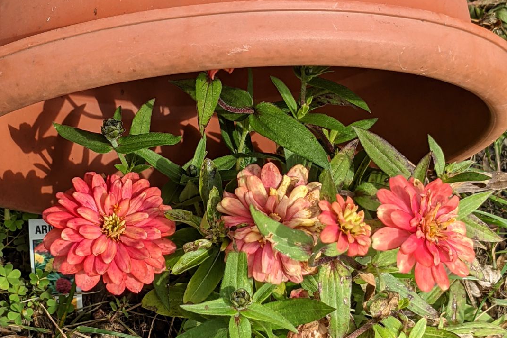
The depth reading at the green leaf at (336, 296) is 41.7 cm.
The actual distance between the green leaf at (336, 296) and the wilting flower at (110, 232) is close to 11.1 cm.
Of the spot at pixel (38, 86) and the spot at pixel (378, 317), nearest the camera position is the spot at pixel (38, 86).
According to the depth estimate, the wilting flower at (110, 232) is 41.0 cm from the camera.
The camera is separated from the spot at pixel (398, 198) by 39.2 cm.
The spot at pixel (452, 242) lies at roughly 38.7 cm from the camera.
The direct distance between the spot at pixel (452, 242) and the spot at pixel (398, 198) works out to 3.0 cm.
